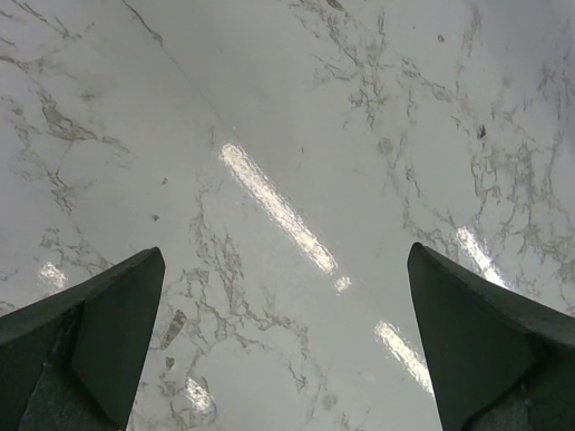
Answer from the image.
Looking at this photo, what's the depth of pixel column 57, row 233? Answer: 24.2 centimetres, roughly.
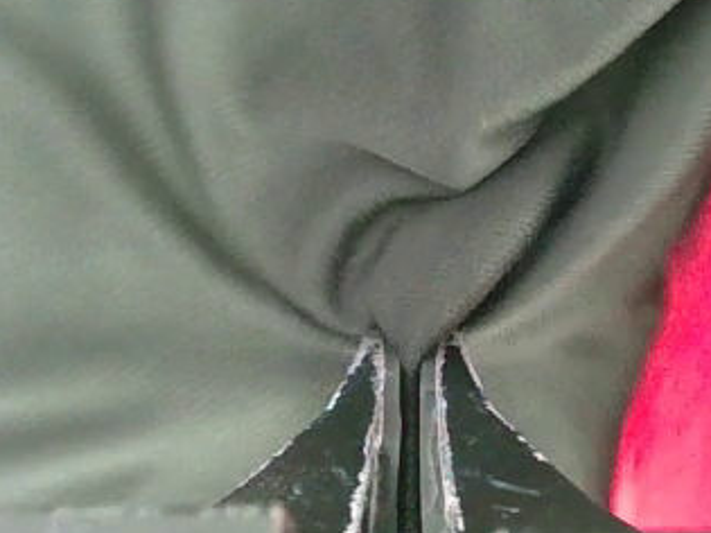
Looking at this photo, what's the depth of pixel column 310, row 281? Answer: 15.9 centimetres, roughly.
